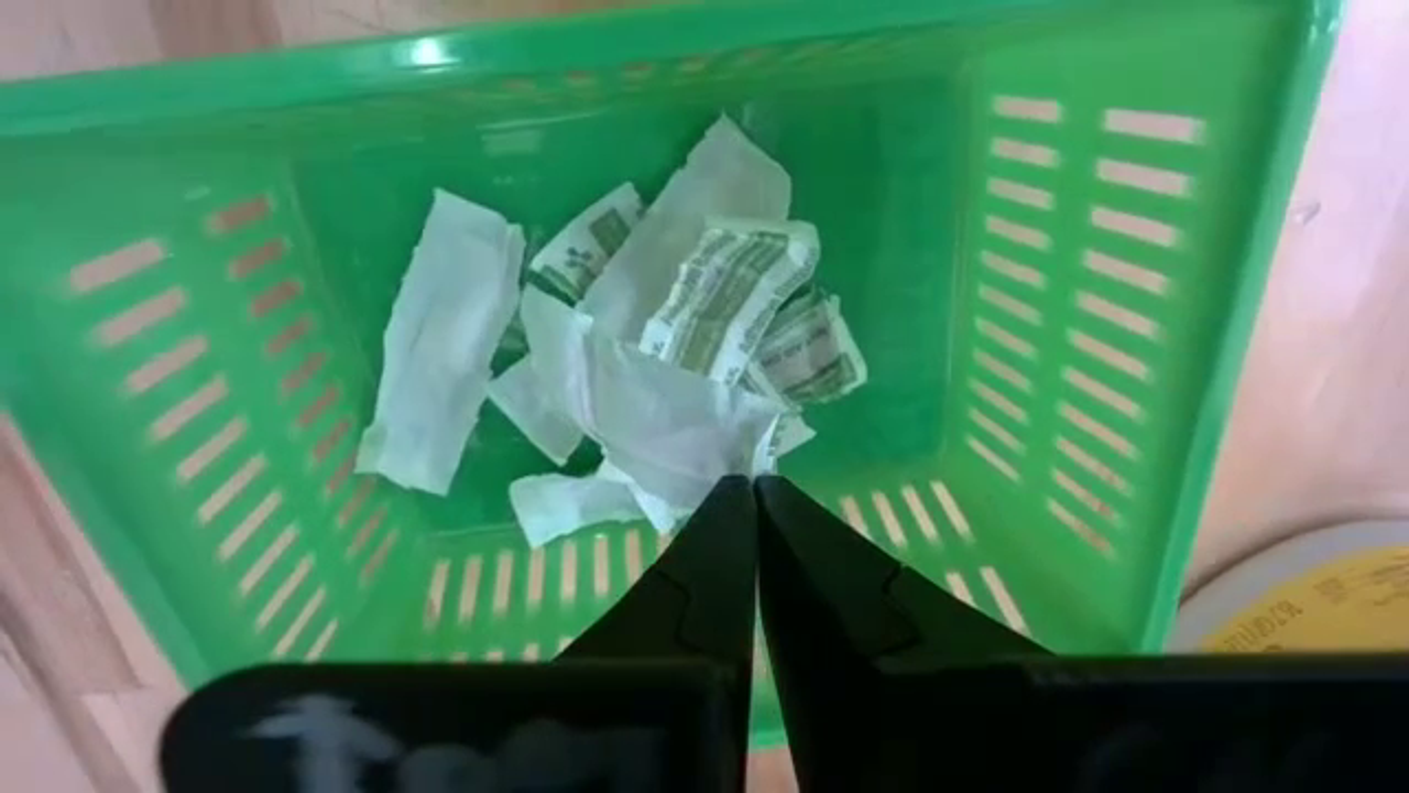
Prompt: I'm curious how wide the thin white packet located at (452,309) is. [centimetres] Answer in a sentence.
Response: My estimate is 2 centimetres.

